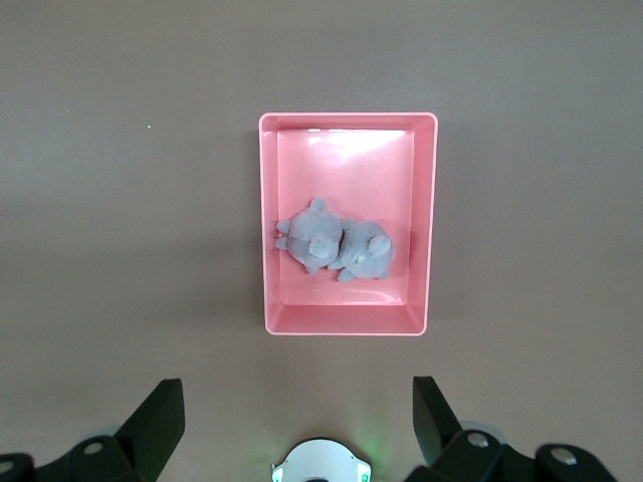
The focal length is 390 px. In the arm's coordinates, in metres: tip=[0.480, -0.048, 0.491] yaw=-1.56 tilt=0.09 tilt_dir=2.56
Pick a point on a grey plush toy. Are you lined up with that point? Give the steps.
Grey plush toy: at (334, 245)
Going straight down, the gripper lands at: (327, 228)
Offset right in the image ≈ 0.010 m
Offset up in the image ≈ -0.026 m
Image right, in the arm's axes = (cos(yaw), sin(yaw)) = (cos(-1.56), sin(-1.56)) = (0.011, -1.000)
Image up, in the arm's axes = (-sin(yaw), cos(yaw)) = (1.000, 0.011)
Move = offset right × image right + offset up × image up = 0.010 × (0.011, -1.000) + (-0.026) × (1.000, 0.011) = (-0.026, -0.010) m
New position = tip + move = (0.480, -0.048) + (-0.026, -0.010) = (0.454, -0.058) m
Length of the move = √((-0.026)² + (-0.010)²) = 0.028 m
Lined up (within 0.02 m)? 0.028 ≥ 0.02, so no
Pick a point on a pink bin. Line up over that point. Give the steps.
Pink bin: at (426, 220)
Going straight down, the gripper lands at: (327, 228)
Offset right in the image ≈ 0.145 m
Offset up in the image ≈ 0.011 m
Image right, in the arm's axes = (cos(yaw), sin(yaw)) = (cos(-1.56), sin(-1.56)) = (0.011, -1.000)
Image up, in the arm's axes = (-sin(yaw), cos(yaw)) = (1.000, 0.011)
Move = offset right × image right + offset up × image up = 0.145 × (0.011, -1.000) + 0.011 × (1.000, 0.011) = (0.013, -0.145) m
New position = tip + move = (0.480, -0.048) + (0.013, -0.145) = (0.493, -0.193) m
Length of the move = √(0.013² + (-0.145)²) = 0.146 m
Already lined up (within 0.02 m)? 0.146 ≥ 0.02, so no
